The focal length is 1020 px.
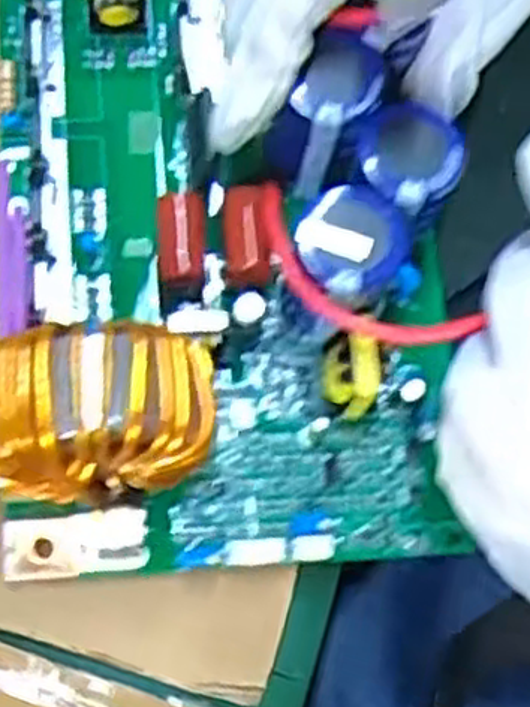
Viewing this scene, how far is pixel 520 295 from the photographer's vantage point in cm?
24.4

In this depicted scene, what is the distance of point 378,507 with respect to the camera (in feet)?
0.998

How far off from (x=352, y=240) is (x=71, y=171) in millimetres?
104

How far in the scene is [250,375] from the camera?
0.311 metres

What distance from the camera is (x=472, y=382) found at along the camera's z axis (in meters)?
0.248

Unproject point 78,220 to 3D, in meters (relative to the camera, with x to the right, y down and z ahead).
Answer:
(-0.059, -0.042, 0.319)

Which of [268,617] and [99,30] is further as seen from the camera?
[99,30]

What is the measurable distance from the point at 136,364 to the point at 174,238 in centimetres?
6.0

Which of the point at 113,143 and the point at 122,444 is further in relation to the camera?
the point at 113,143

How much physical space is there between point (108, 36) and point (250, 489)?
15.7 centimetres

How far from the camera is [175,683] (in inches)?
11.64

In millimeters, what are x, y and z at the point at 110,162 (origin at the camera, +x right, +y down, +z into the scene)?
(-50, -62, 326)

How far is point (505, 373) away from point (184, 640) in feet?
0.414

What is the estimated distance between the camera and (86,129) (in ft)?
1.074

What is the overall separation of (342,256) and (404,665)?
16.8 centimetres

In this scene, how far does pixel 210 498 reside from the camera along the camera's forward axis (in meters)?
0.299

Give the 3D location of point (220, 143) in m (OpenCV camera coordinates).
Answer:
(-0.012, -0.059, 0.283)

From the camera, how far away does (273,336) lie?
0.311 m

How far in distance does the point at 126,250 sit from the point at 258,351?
0.172 ft

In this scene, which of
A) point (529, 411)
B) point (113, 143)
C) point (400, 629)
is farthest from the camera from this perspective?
point (400, 629)

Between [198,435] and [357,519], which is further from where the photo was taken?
[357,519]

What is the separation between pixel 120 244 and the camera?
1.042ft

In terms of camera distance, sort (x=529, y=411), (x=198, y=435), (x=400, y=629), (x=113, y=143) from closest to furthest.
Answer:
(x=529, y=411) → (x=198, y=435) → (x=113, y=143) → (x=400, y=629)
